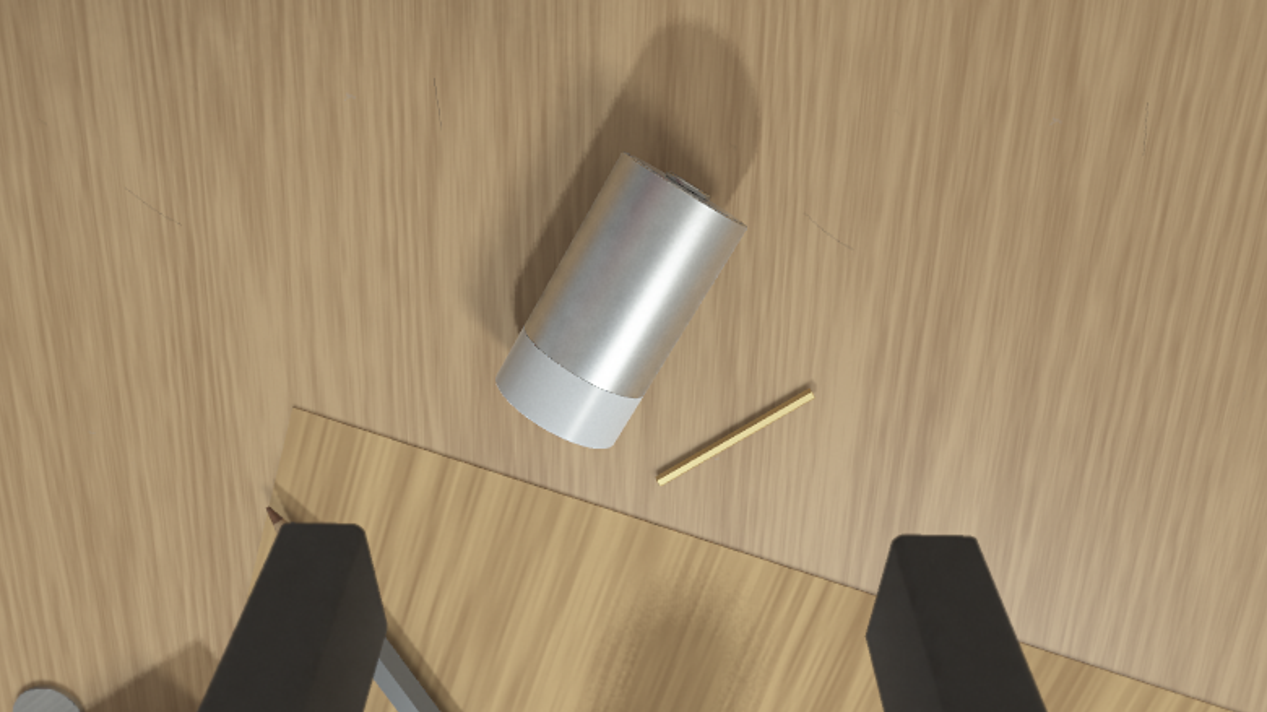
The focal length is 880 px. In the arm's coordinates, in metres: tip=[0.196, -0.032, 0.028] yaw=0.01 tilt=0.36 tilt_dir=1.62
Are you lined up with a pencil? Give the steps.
Pencil: at (418, 709)
Where the gripper would land: (636, 384)
Error right in the image ≈ -0.060 m
Error up in the image ≈ -0.101 m
Image right, in the arm's axes = (cos(yaw), sin(yaw)) = (cos(0.01), sin(0.01)) = (1.000, 0.010)
Image up, in the arm's axes = (-sin(yaw), cos(yaw)) = (-0.010, 1.000)
Move = error right × image right + error up × image up = -0.060 × (1.000, 0.010) + (-0.101) × (-0.010, 1.000) = (-0.059, -0.102) m
New position = tip + move = (0.196, -0.032) + (-0.059, -0.102) = (0.137, -0.134) m
Distance to move = √((-0.059)² + (-0.102)²) = 0.118 m
Lined up (within 0.02 m)? 0.118 ≥ 0.02, so no
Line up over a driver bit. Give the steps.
Driver bit: at (735, 436)
Where the gripper would land: (636, 384)
Error right in the image ≈ 0.026 m
Error up in the image ≈ -0.021 m
Image right, in the arm's axes = (cos(yaw), sin(yaw)) = (cos(0.01), sin(0.01)) = (1.000, 0.010)
Image up, in the arm's axes = (-sin(yaw), cos(yaw)) = (-0.010, 1.000)
Move = error right × image right + error up × image up = 0.026 × (1.000, 0.010) + (-0.021) × (-0.010, 1.000) = (0.026, -0.021) m
New position = tip + move = (0.196, -0.032) + (0.026, -0.021) = (0.222, -0.053) m
Distance to move = √(0.026² + (-0.021)²) = 0.033 m
Already lined up (within 0.02 m)? 0.033 ≥ 0.02, so no
